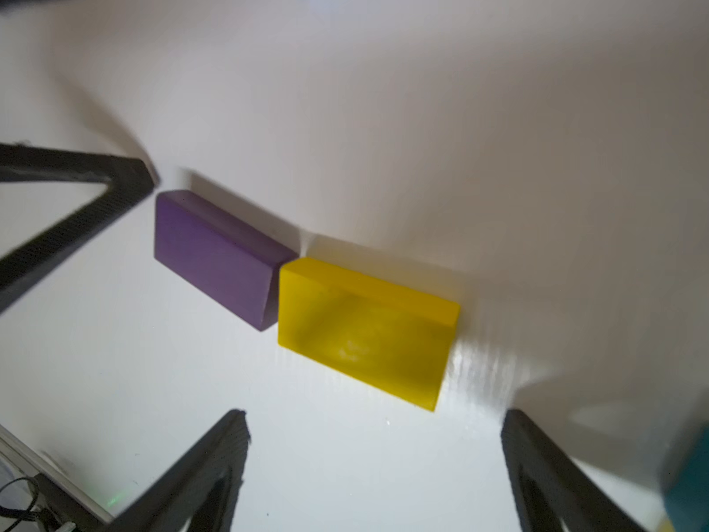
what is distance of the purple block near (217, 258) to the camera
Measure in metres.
0.114 metres
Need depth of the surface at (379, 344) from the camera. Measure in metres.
0.092 metres
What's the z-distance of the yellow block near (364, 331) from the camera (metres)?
0.093 metres
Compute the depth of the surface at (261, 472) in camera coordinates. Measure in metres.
0.158 metres
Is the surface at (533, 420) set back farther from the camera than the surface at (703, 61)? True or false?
True
